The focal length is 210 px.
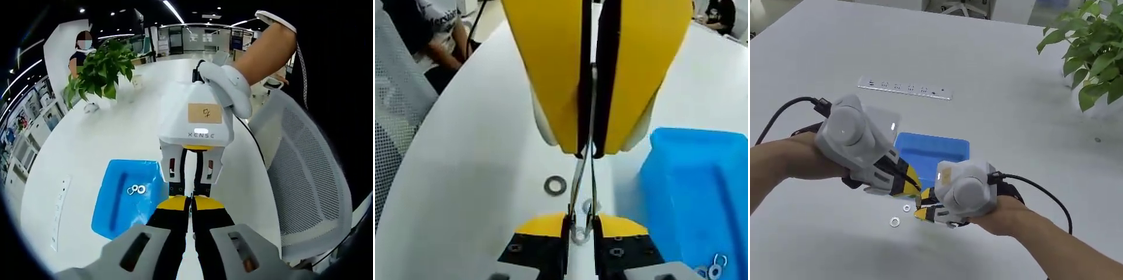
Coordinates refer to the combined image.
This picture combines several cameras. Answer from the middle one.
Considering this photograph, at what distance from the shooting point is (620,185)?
179 mm

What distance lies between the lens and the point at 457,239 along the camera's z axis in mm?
139

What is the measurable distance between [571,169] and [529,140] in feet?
0.18

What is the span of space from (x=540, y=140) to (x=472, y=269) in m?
0.14

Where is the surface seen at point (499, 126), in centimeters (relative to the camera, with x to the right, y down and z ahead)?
(-6.8, -1.4, 21.8)

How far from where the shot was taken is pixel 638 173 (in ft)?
0.61

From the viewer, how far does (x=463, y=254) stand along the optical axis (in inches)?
5.20

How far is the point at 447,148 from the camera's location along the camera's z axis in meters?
0.20

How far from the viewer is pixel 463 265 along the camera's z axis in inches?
4.95

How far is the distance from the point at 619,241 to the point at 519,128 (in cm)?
16.6

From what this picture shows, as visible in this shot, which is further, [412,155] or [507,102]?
[507,102]

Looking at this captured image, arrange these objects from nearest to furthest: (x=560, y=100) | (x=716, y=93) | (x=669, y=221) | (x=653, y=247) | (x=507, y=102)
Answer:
1. (x=560, y=100)
2. (x=653, y=247)
3. (x=669, y=221)
4. (x=507, y=102)
5. (x=716, y=93)

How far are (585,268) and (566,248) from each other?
71 millimetres

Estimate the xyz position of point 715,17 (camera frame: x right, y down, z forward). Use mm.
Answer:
(1527, -1225, 1342)

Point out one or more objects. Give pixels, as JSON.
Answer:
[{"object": "tweezers", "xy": [584, 175]}]

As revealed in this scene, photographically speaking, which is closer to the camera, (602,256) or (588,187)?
(602,256)

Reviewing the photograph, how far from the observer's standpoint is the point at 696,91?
0.28 meters

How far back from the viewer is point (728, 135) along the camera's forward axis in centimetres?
15.1
